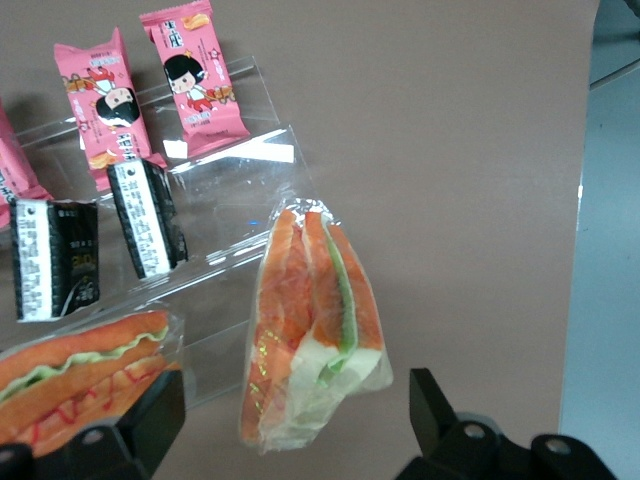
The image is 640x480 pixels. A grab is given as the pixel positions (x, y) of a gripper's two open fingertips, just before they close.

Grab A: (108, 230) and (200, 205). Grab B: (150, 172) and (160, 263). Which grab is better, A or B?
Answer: A

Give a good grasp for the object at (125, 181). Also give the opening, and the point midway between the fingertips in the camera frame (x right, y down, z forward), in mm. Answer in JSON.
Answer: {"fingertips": [[118, 228], [193, 211]], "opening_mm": 51, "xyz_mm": [-117, -14, 267]}

